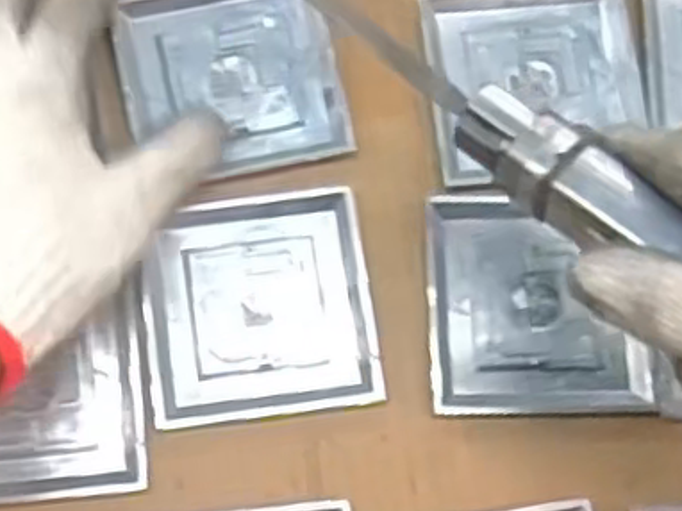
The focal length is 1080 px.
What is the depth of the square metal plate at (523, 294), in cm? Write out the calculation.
Opposite edges: (429, 353), (649, 354)
Physical size ≈ 9.0 cm
Apparent size = √((649 - 429)² + (354 - 353)²) = 220 px
Depth = focal length × physical size / apparent size = 1080 × 9.0 / 220 = 44.2 cm
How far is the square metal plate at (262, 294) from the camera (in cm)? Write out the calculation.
Opposite edges: (143, 322), (371, 294)
Physical size ≈ 9.4 cm
Apparent size = √((371 - 143)² + (322 - 294)²) = 230 px
Depth = focal length × physical size / apparent size = 1080 × 9.4 / 230 = 44.1 cm
